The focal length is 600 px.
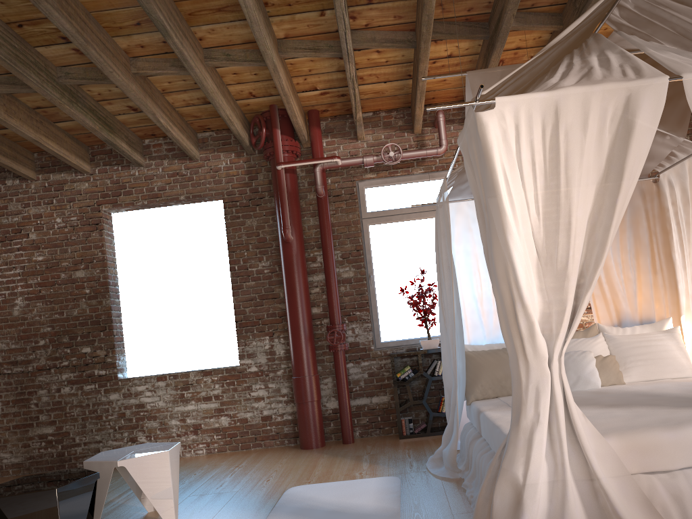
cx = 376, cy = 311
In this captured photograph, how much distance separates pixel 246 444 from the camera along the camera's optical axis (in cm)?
620

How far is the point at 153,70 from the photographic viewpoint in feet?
15.5

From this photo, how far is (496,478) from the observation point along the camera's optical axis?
2870 millimetres

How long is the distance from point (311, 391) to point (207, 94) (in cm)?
286

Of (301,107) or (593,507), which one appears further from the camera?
(301,107)

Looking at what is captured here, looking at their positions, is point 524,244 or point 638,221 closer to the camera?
point 524,244

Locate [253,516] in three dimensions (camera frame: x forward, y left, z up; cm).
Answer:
(384, 78, -132)

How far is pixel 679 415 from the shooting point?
10.0 ft

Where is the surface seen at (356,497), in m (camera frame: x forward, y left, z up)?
(3.97, 0.12, -1.24)

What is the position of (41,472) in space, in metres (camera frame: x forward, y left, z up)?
(6.26, 3.50, -1.69)

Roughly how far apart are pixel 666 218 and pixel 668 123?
1.02 m

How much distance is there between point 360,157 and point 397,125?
2.30 feet

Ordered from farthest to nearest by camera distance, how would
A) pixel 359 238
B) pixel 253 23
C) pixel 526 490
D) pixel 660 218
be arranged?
1. pixel 359 238
2. pixel 660 218
3. pixel 253 23
4. pixel 526 490

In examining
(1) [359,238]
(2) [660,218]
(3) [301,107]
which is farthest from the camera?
(1) [359,238]

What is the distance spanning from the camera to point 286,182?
595 cm

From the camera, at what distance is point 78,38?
12.8ft

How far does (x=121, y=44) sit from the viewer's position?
14.8 feet

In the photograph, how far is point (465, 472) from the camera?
4.14m

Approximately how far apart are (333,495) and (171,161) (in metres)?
4.06

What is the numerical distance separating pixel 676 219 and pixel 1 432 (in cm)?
681

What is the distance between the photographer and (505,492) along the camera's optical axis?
2.67m

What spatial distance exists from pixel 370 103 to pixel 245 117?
127 cm
